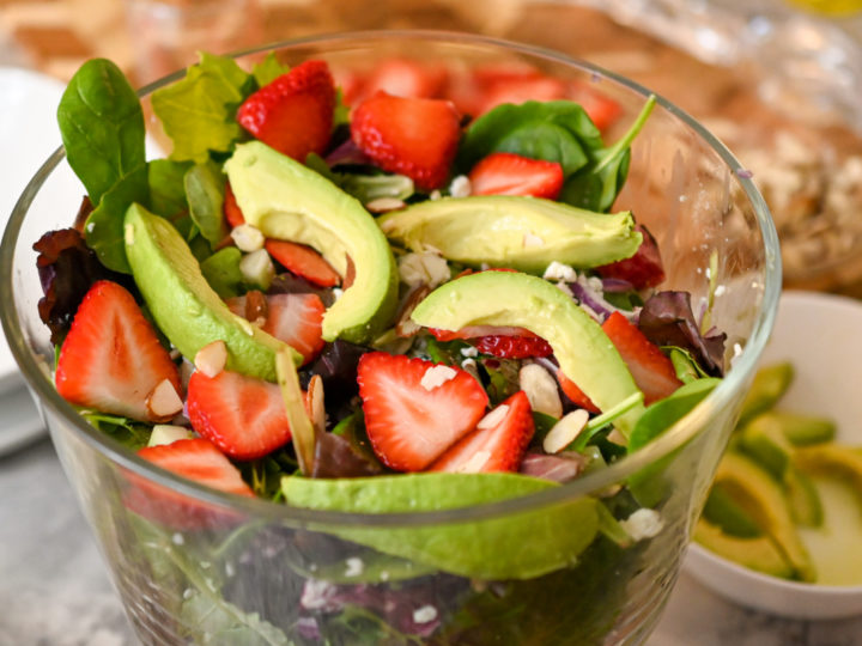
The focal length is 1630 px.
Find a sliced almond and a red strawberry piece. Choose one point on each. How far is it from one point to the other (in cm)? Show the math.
Sliced almond: at (316, 403), depth ~ 43.3 cm
Red strawberry piece: at (113, 355), depth ~ 44.5 cm
Offset in the image plane ~ 5.8 cm
Depth offset = 44.5 - 43.3 = 1.2 cm
Straight-line distance = sqrt(offset in the image plane**2 + depth offset**2) = sqrt(5.8**2 + 1.2**2) = 5.9 cm
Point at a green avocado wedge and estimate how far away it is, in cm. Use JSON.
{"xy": [456, 540], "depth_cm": 37.3}
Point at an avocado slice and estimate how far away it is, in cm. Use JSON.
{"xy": [514, 231], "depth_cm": 48.7}
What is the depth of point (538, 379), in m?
0.45
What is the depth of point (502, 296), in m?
0.45
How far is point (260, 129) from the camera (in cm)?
50.6
